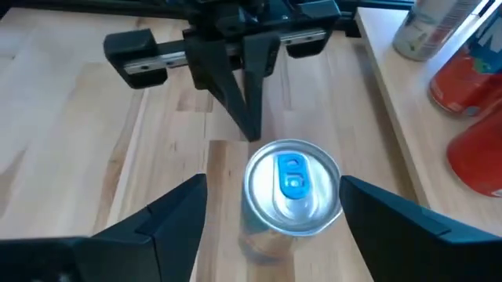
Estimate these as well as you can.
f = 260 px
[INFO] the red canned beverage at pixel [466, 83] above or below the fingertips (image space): Above.
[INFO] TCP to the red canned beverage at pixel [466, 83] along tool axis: 16 cm.
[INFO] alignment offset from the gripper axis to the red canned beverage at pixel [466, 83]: Right 20 cm, up 2 cm.
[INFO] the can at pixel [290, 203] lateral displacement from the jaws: Right 1 cm.
